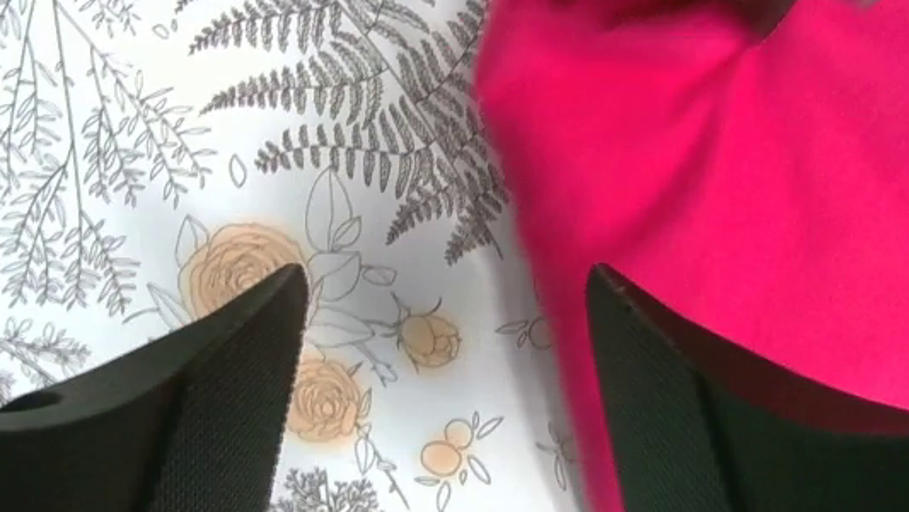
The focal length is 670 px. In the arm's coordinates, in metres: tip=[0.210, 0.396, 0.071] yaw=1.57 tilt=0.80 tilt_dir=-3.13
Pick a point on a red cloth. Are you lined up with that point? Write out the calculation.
Red cloth: at (793, 185)
Where the gripper would land if it went straight down: (448, 244)
Error right in the image ~ 0.094 m
Error up in the image ~ 0.020 m
Image right, in the arm's axes = (cos(yaw), sin(yaw)) = (cos(1.57), sin(1.57)) = (0.001, 1.000)
Image up, in the arm's axes = (-sin(yaw), cos(yaw)) = (-1.000, 0.001)
Move = error right * image right + error up * image up = 0.094 * (0.001, 1.000) + 0.020 * (-1.000, 0.001) = (-0.020, 0.094) m
Goal = tip + move = (0.210, 0.396) + (-0.020, 0.094) = (0.190, 0.490) m
Length of the move = sqrt((-0.020)**2 + 0.094**2) = 0.096 m
Lined up (within 0.02 m)? 0.096 >= 0.02, so no
